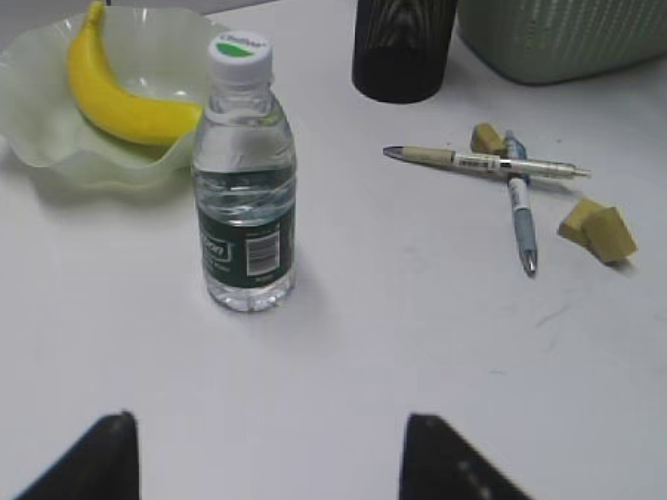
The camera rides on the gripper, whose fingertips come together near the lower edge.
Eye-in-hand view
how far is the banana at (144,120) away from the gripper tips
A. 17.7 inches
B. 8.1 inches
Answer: A.
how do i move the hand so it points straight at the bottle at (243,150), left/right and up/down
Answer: left: 0.3 inches; up: 0.0 inches
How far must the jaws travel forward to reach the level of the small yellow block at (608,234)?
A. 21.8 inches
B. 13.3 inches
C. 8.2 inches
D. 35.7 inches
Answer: B.
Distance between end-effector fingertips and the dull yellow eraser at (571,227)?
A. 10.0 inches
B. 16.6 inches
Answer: B.
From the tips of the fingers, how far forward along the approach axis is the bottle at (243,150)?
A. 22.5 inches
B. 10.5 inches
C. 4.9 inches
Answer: B.
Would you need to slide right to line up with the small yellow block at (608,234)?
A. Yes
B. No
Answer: A.
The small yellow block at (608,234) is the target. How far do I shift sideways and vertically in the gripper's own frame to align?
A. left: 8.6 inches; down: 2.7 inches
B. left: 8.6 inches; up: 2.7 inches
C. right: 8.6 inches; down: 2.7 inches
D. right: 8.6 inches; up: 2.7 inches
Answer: C.
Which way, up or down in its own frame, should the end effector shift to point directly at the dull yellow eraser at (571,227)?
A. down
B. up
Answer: A.
